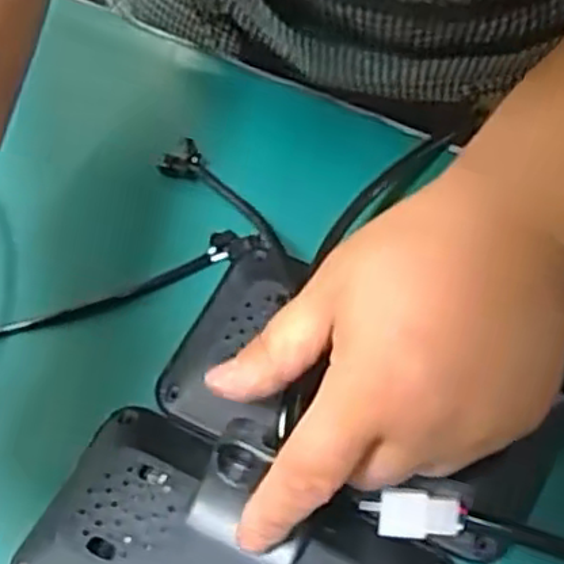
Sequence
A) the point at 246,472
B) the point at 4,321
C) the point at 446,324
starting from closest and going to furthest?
the point at 446,324 < the point at 246,472 < the point at 4,321

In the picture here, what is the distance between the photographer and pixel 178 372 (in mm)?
356

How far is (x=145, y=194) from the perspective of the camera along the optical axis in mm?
430

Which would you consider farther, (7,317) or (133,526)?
(7,317)

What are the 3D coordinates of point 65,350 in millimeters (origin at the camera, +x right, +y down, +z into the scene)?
(-100, 33, 385)

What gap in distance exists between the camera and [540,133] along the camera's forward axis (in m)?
0.272

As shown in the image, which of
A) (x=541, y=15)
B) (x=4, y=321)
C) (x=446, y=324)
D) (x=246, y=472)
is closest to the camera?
(x=446, y=324)

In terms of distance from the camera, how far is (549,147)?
0.878 ft

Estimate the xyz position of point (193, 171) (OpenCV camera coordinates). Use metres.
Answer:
(-0.043, -0.051, 0.418)

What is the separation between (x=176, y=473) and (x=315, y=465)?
7.9 cm

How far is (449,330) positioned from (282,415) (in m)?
0.092

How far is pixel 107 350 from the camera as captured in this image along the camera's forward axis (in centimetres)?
38.6

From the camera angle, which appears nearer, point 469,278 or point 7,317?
point 469,278

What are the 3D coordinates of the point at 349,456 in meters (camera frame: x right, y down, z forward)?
(0.021, 0.056, 0.258)

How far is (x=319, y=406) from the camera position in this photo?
0.265 metres

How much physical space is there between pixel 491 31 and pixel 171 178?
0.165 meters

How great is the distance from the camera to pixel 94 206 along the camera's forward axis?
1.407ft

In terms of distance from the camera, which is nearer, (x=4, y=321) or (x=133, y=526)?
(x=133, y=526)

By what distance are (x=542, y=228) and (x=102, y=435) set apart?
0.636ft

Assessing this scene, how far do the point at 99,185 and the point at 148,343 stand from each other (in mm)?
94

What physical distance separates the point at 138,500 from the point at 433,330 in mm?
135

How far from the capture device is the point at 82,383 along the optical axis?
0.379 m

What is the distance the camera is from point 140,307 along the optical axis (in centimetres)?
39.1
